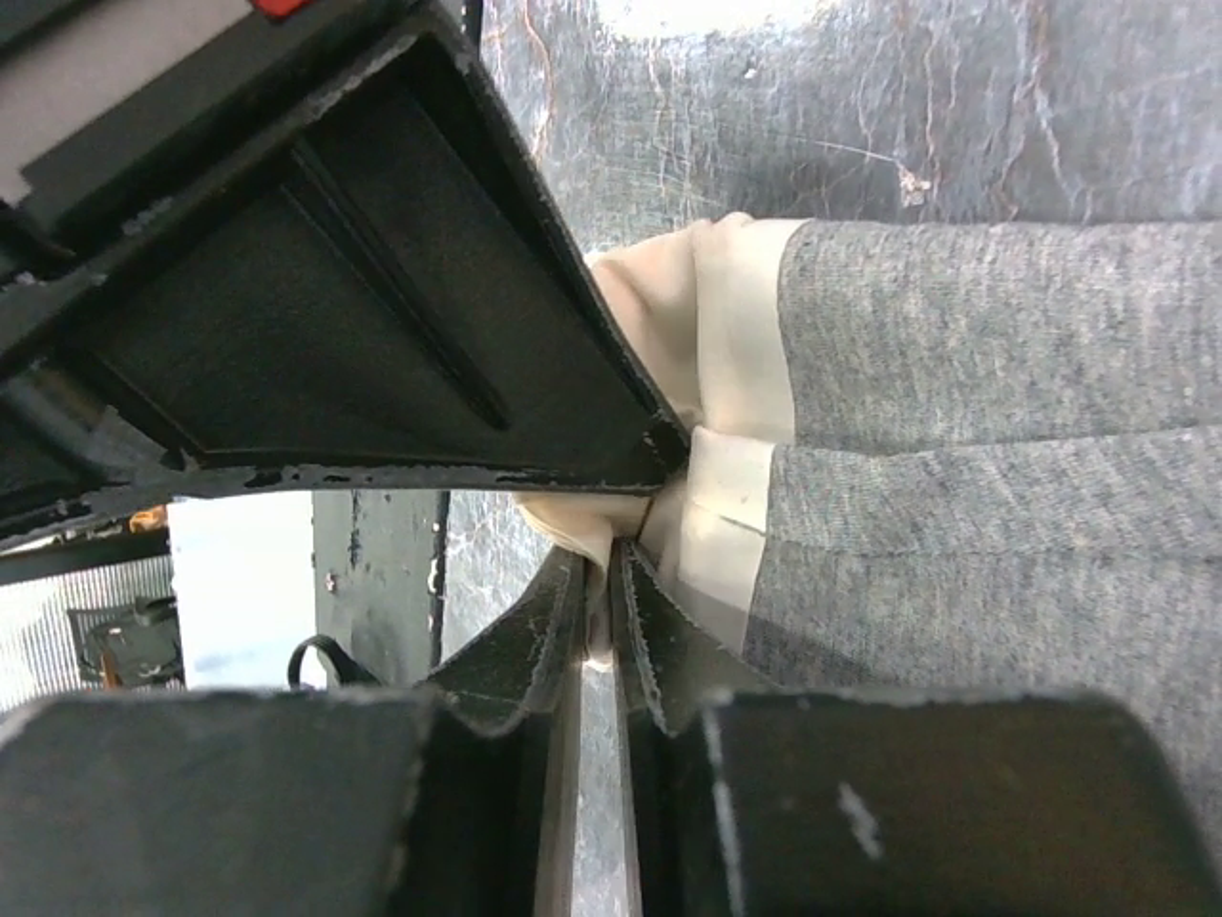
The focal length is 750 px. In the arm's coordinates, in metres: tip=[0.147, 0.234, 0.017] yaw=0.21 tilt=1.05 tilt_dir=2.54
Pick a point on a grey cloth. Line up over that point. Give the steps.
Grey cloth: at (995, 501)
Spot straight below the gripper: (637, 553)
Offset right in the image ≈ 0.073 m
Offset up in the image ≈ 0.024 m
Image right, in the arm's axes = (cos(yaw), sin(yaw)) = (cos(0.21), sin(0.21)) = (0.978, 0.208)
Image up, in the arm's axes = (-sin(yaw), cos(yaw)) = (-0.208, 0.978)
Move = offset right · image right + offset up · image up = 0.073 · (0.978, 0.208) + 0.024 · (-0.208, 0.978) = (0.066, 0.039) m
Target = tip + move = (0.147, 0.234) + (0.066, 0.039) = (0.213, 0.273) m
Distance to move = √(0.066² + 0.039²) = 0.077 m
Lined up to begin with (within 0.02 m)? 0.077 ≥ 0.02, so no
